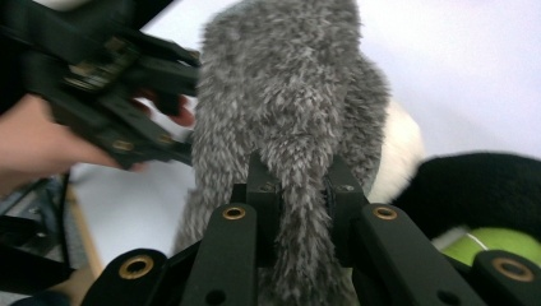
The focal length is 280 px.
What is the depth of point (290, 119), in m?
0.092
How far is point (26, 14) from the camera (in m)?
0.130
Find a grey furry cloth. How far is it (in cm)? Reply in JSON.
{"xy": [287, 128], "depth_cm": 9.2}
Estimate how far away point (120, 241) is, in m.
0.275
